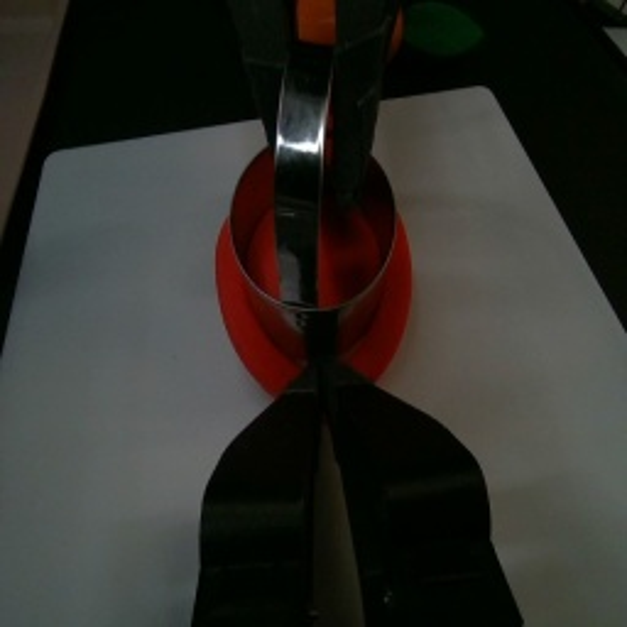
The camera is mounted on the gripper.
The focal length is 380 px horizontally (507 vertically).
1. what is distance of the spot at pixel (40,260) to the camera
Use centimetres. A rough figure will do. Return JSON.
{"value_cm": 19}
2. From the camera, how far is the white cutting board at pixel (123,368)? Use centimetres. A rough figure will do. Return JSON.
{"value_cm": 16}
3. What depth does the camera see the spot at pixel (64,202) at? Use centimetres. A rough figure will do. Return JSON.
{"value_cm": 20}
